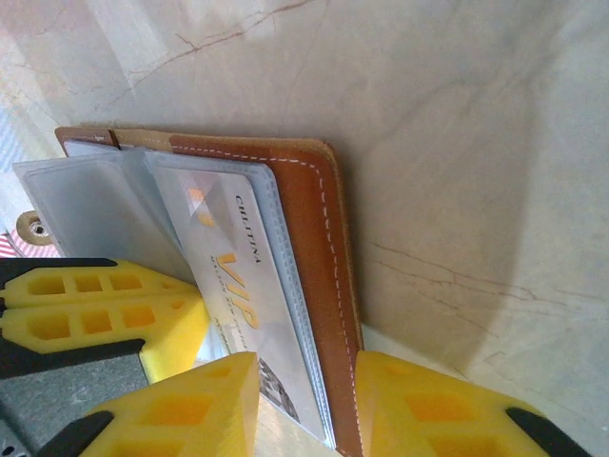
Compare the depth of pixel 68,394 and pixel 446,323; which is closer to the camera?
pixel 446,323

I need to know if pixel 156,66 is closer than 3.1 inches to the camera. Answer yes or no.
no

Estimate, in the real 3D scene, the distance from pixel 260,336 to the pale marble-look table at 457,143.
about 3.1 inches

